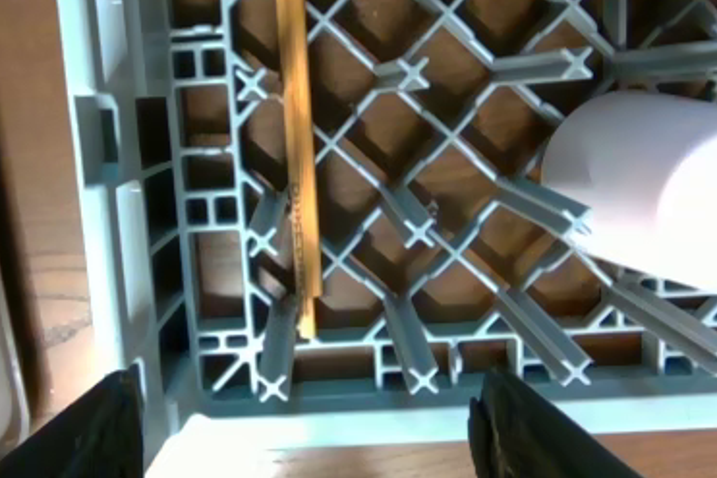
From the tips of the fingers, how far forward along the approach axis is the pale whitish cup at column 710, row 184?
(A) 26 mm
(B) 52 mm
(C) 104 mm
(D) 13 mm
(C) 104 mm
